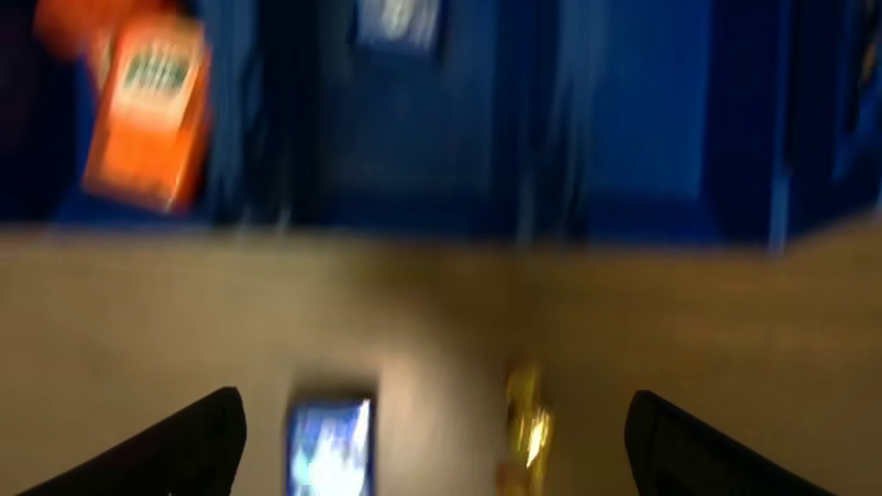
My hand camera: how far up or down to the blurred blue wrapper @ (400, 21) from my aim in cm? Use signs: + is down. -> -7.0
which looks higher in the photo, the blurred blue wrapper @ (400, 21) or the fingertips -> the blurred blue wrapper @ (400, 21)
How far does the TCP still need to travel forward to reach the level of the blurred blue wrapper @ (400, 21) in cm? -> 14.8
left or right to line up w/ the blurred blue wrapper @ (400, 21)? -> left
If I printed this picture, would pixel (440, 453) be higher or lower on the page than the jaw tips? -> lower
